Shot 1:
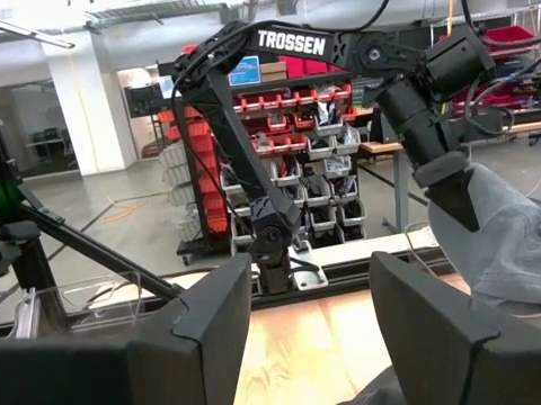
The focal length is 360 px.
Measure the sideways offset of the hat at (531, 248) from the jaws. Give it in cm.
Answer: 22.8 right
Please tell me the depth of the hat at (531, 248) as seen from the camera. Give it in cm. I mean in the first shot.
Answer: 32.8
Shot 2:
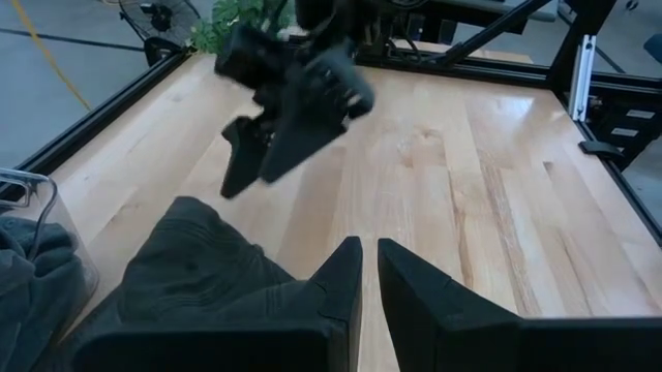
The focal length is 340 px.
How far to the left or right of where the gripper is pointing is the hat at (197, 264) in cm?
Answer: 13.4 left
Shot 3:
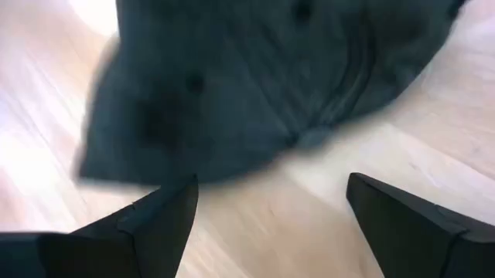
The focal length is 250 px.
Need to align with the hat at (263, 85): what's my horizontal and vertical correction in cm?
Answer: 0.3 left; 3.7 up
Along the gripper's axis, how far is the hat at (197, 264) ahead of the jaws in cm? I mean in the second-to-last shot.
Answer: 16.3
